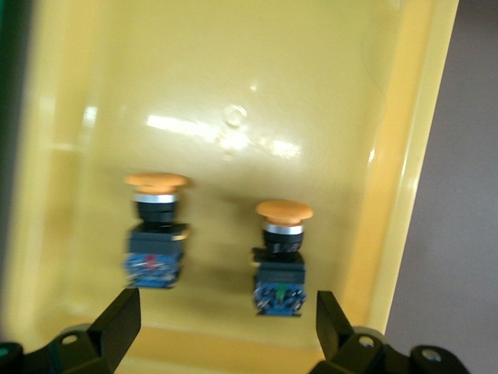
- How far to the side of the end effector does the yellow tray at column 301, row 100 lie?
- right by 1.9 in
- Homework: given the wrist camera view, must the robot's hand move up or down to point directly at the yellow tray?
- up
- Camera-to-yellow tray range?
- approximately 8.7 in
